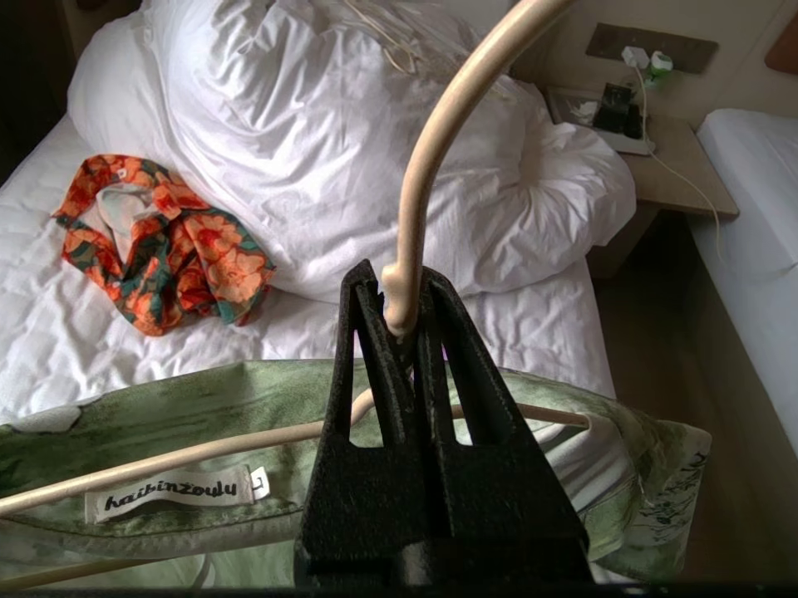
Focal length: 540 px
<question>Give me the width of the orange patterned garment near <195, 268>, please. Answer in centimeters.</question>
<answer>22.9</answer>
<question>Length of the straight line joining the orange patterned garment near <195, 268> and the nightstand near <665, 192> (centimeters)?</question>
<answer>123.3</answer>
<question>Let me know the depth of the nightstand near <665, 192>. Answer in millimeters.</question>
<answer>1413</answer>
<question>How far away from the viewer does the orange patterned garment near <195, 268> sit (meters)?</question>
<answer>0.851</answer>
